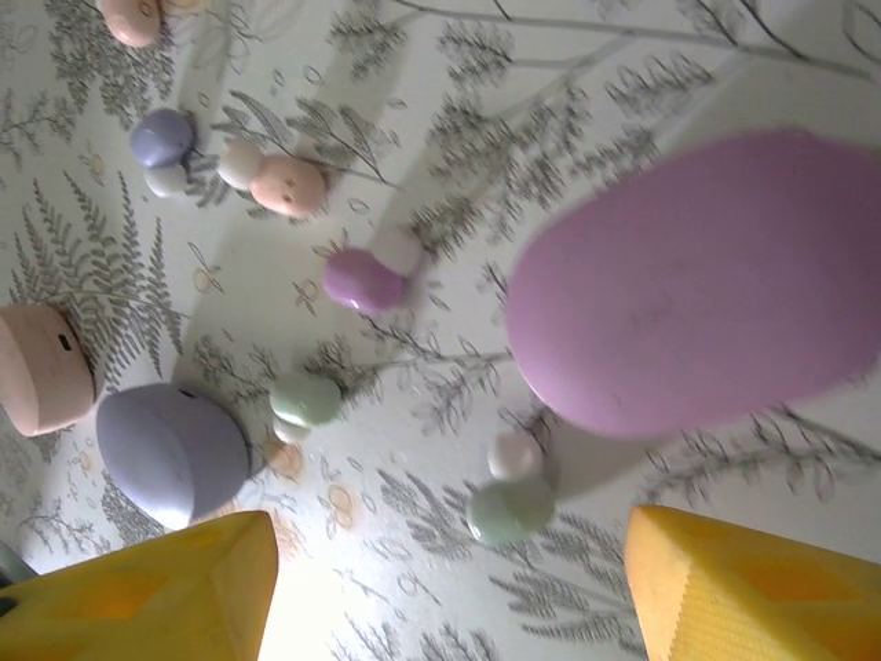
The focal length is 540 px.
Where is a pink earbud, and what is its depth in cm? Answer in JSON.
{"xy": [282, 182], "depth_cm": 13.6}
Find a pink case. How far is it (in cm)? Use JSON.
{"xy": [47, 389], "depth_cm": 22.1}
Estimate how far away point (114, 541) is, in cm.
25.8
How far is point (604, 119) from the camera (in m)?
0.105
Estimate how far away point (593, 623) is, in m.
0.125
